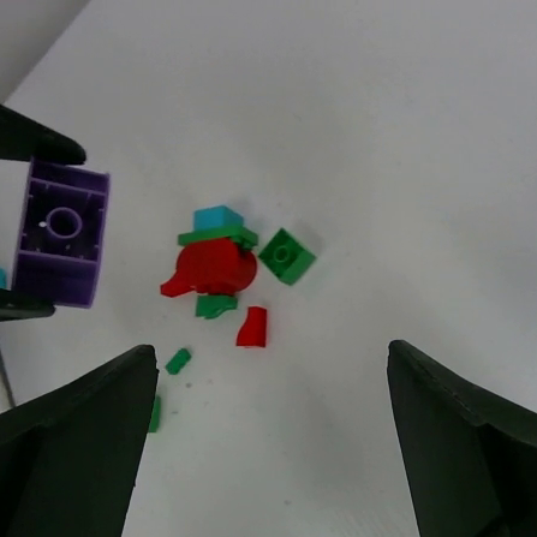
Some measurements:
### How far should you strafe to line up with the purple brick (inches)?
left by 3.4 inches

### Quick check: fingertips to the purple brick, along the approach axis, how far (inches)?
~2.0 inches

